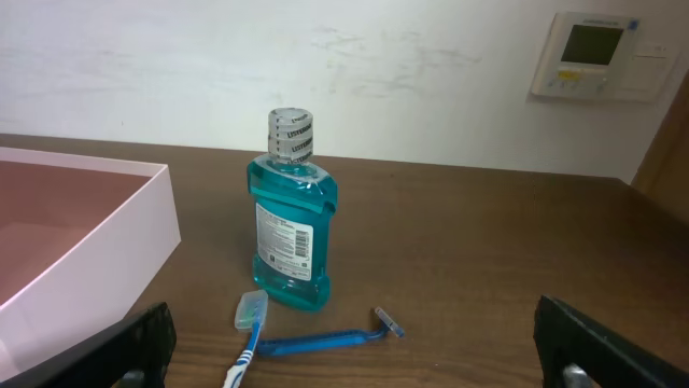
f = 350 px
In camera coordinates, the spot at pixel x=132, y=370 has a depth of 0.079 m.
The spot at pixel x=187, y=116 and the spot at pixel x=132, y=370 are 0.581 m apart.
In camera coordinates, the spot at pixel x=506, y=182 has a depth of 0.603 m.
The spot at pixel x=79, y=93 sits 0.568 m from the camera.
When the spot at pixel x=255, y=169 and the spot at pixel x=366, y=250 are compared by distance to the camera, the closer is the spot at pixel x=255, y=169.
